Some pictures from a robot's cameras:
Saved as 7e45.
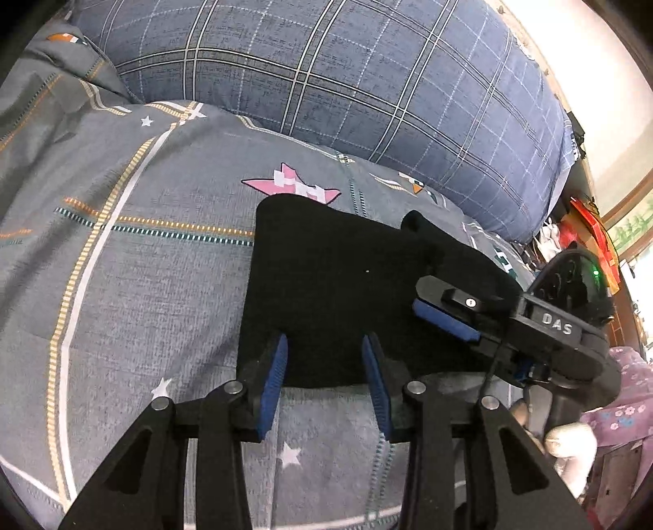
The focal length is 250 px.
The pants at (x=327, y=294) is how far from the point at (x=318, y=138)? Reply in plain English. ~28.6 centimeters
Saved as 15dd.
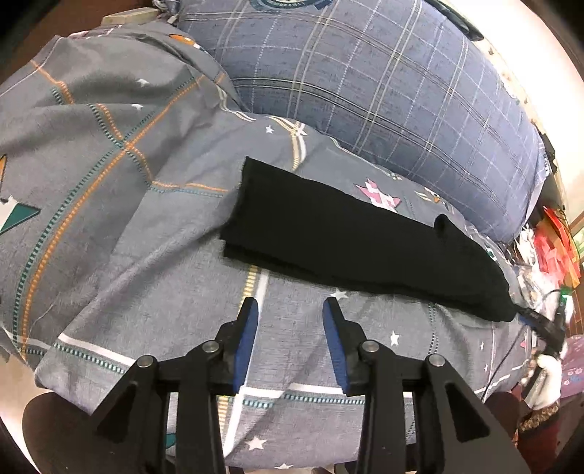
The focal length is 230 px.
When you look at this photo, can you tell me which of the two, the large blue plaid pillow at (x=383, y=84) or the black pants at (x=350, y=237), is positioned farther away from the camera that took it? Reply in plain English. The large blue plaid pillow is the more distant one.
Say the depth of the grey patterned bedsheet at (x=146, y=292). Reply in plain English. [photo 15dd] The depth is 14.0 centimeters.
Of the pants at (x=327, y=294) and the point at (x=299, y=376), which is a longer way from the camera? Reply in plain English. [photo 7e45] It would be the pants at (x=327, y=294).
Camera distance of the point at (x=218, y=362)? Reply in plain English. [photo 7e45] 12.8 centimeters, roughly.
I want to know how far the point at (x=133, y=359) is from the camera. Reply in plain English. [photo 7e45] Estimated at 10.3 centimeters.
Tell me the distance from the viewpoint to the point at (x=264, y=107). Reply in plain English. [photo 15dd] That's 36.7 centimeters.
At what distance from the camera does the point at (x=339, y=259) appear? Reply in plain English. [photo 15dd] The point at (x=339, y=259) sits about 20.9 centimeters away.
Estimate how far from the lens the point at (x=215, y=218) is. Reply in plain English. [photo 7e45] Roughly 17.4 centimeters.
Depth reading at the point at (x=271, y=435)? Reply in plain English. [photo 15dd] I'd say 11.4 centimeters.
